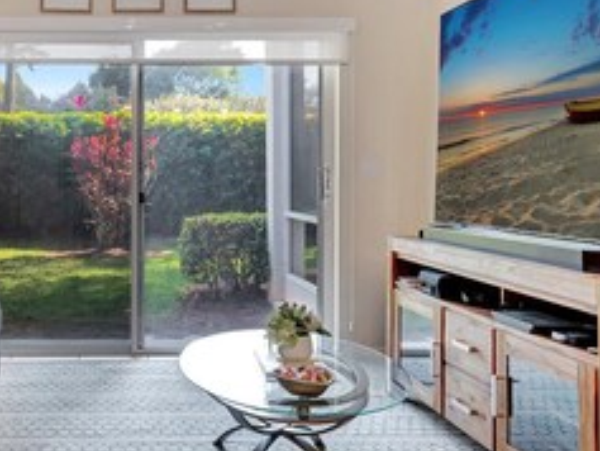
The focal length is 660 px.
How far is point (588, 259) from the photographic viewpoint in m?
2.44

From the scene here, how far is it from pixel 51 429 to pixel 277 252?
6.38 feet

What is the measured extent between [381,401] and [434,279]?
98 cm

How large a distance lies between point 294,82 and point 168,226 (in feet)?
3.97

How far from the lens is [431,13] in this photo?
4.27 metres

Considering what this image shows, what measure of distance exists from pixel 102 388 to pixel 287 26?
2357 millimetres

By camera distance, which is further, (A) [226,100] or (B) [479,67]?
(A) [226,100]

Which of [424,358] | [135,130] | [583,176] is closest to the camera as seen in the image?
[583,176]

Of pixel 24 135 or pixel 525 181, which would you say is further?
pixel 24 135

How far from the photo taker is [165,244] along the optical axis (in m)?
4.10

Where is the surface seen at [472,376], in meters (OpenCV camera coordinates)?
(0.62, 0.59, 2.91)

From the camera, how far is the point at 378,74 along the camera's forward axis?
4.21m

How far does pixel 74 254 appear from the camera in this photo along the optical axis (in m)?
3.99

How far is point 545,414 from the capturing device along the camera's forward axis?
99.2 inches

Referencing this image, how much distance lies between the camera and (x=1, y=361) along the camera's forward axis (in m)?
3.68

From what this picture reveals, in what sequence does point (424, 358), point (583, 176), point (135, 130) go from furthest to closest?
point (135, 130)
point (424, 358)
point (583, 176)

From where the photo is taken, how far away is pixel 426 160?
4318 millimetres

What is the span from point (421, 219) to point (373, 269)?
42 cm

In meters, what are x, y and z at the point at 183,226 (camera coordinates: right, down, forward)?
(-0.76, 0.01, 4.12)

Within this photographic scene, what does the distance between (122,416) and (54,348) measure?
1.17 metres

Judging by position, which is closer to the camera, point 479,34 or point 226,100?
point 479,34

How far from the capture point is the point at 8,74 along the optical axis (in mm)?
3748

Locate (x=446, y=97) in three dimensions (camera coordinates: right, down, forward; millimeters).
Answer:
(708, -681, 3742)
